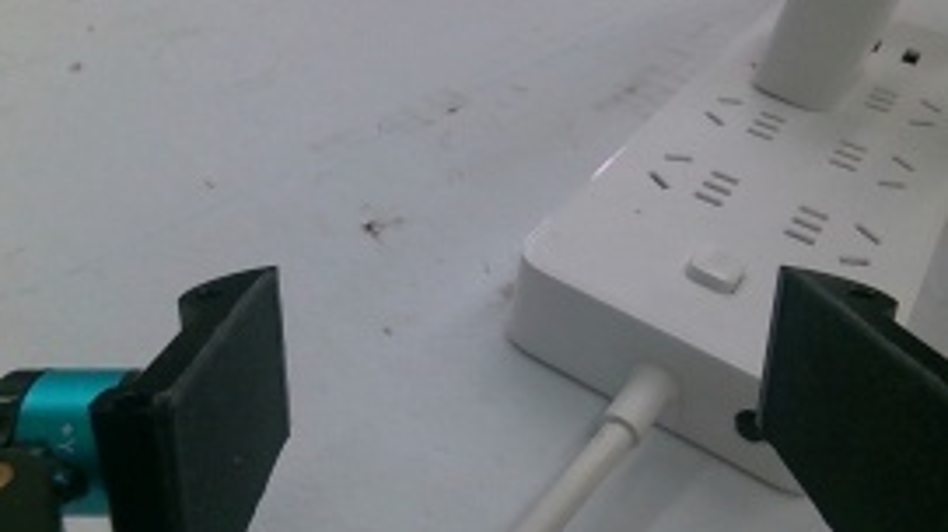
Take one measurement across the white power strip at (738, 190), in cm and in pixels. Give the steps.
True size ≈ 8.5 cm
Edges: (637, 136), (917, 288)
Size in pixels = √((917 - 637)² + (288 - 136)²) = 319 px
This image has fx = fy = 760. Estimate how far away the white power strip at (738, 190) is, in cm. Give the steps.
Depth = focal length × true size / size in pixels = 760 × 8.5 / 319 = 20.3 cm
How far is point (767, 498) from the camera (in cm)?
17.5
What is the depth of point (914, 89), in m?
0.258
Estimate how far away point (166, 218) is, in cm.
23.5
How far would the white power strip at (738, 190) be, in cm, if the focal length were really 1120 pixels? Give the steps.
Depth = focal length × true size / size in pixels = 1120 × 8.5 / 319 = 29.8 cm
